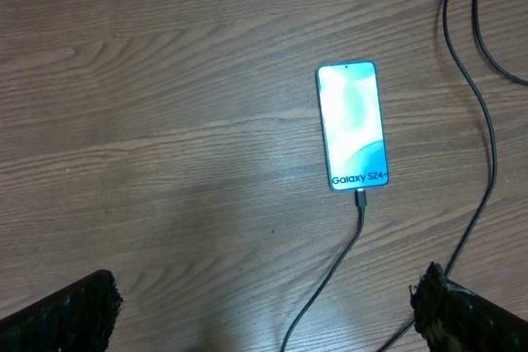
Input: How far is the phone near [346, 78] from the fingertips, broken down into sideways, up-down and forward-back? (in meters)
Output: right 0.093, up 0.008, forward 0.340
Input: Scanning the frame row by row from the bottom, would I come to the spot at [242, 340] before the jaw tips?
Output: yes
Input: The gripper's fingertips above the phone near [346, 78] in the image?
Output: no
